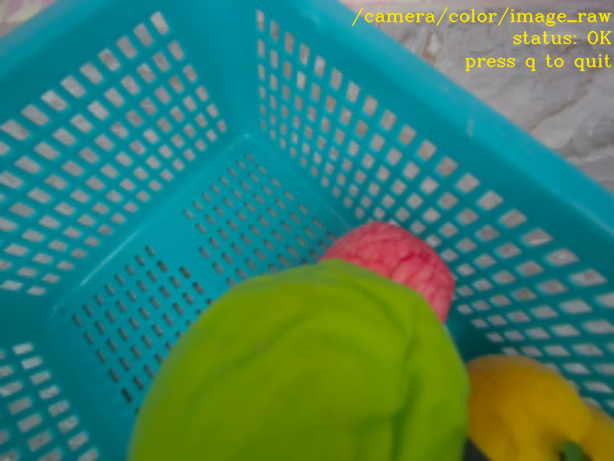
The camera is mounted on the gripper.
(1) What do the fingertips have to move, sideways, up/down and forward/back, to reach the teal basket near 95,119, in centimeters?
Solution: 11.3 centimeters left, 7.2 centimeters up and 8.9 centimeters forward
